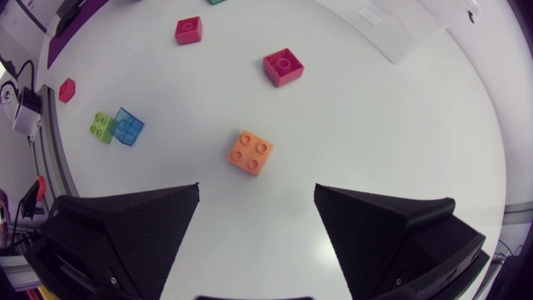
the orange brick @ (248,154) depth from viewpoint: 16.6 cm
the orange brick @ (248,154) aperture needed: 3.1 cm
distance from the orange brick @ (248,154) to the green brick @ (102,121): 18.7 cm
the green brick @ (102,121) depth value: 17.5 cm
